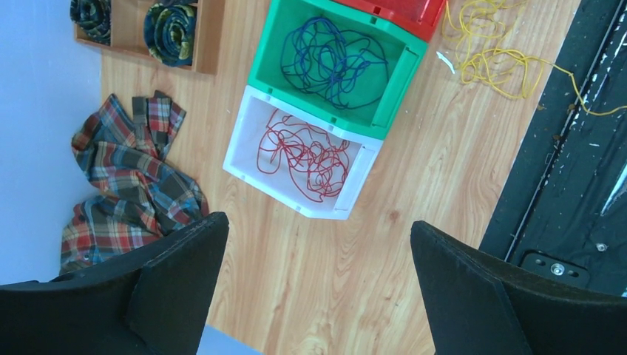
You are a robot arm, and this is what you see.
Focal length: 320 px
- Estimate the true distance between point (391, 311) and point (486, 261).
- ~43.0 centimeters
- Tell me the distance between point (317, 46) and point (346, 200).
- ~21.1 centimeters
- Okay, point (391, 311) versus point (486, 261): which one's closer to the camera?
- Point (486, 261)
- how far away is point (504, 336) from the camera in this shot
- ~7.2 centimeters
